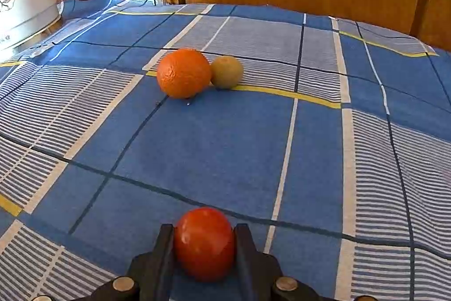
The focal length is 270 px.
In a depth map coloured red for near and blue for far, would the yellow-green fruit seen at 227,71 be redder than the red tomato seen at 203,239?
no
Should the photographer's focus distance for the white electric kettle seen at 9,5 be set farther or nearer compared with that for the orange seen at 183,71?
farther
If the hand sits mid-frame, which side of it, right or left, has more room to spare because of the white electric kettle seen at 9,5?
right
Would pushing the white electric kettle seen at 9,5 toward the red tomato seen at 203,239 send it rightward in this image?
yes
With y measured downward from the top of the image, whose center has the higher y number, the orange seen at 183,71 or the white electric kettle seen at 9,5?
the orange
